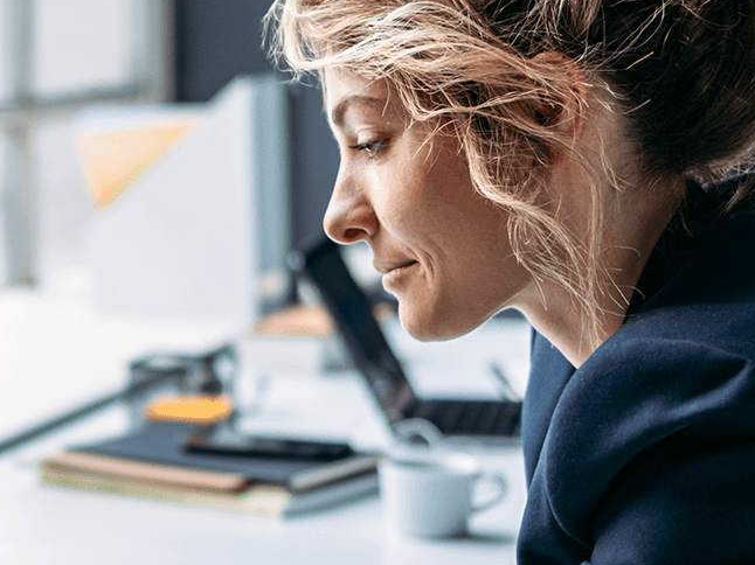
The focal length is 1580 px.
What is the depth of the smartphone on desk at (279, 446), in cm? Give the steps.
Edge pixels: (187, 437), (354, 450)
Real span ≈ 21.5 cm
Span in the image = √((354 - 187)² + (450 - 437)²) = 168 px
Depth = focal length · real span / span in the image = 1580 · 21.5 / 168 = 202.2 cm
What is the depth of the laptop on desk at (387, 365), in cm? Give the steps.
Edge pixels: (302, 252), (516, 437)
Real span ≈ 40.7 cm
Span in the image = √((516 - 302)² + (437 - 252)²) = 283 px
Depth = focal length · real span / span in the image = 1580 · 40.7 / 283 = 227.2 cm
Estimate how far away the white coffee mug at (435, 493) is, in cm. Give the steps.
Edge pixels: (379, 489), (506, 489)
Real span ≈ 14.3 cm
Span in the image = 506 - 379 = 127 px
Depth = focal length · real span / span in the image = 1580 · 14.3 / 127 = 177.9 cm
